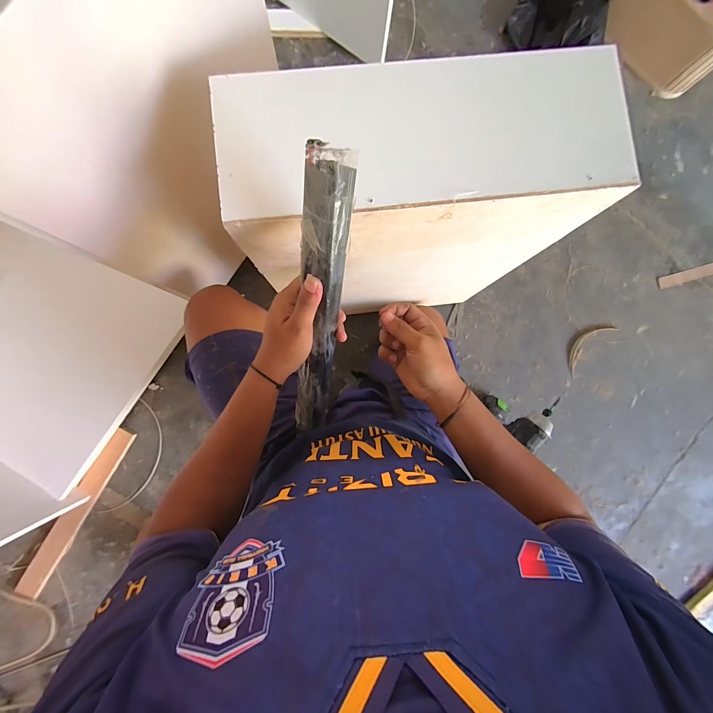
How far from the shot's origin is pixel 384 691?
5.46 inches

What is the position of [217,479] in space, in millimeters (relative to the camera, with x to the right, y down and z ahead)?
(-148, 132, 331)

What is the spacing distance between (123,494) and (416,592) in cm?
93.2

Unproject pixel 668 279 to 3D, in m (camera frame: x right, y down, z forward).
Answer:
(0.901, -0.223, 0.894)

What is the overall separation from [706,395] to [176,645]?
4.468ft

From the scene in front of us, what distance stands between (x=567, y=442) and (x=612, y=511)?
233mm

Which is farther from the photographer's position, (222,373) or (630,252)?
(630,252)

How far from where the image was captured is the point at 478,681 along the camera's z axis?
142 millimetres

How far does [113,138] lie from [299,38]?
0.842 meters

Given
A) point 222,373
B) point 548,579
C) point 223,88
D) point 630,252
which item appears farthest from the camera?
point 630,252

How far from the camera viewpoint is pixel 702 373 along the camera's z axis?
2.990ft

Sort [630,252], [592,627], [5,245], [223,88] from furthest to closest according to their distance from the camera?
[630,252] → [5,245] → [223,88] → [592,627]

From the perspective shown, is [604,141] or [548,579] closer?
[548,579]

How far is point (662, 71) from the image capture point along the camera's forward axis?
34.68 inches

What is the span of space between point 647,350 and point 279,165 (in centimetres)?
107.9

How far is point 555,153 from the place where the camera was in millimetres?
366

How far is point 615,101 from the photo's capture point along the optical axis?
0.336 m

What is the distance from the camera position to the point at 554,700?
0.453 feet

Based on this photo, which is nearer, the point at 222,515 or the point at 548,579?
the point at 548,579

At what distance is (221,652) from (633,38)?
1525mm

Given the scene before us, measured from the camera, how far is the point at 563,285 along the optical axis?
0.876m

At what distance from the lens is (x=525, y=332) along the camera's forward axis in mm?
884

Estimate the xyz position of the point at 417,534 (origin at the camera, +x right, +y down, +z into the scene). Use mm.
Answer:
(43, 125, 217)
